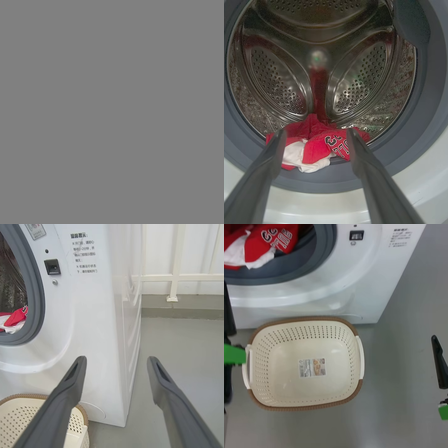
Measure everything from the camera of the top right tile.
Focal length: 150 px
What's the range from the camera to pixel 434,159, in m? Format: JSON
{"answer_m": 0.239}
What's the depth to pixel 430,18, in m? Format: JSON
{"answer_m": 0.158}
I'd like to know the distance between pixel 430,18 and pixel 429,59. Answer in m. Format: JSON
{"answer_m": 0.053}
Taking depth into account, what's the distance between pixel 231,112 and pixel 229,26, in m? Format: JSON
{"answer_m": 0.115}
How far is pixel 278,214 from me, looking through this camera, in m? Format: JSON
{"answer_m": 0.260}
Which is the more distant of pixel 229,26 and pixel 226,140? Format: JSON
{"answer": "pixel 226,140"}
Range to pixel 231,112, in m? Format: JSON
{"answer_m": 0.202}
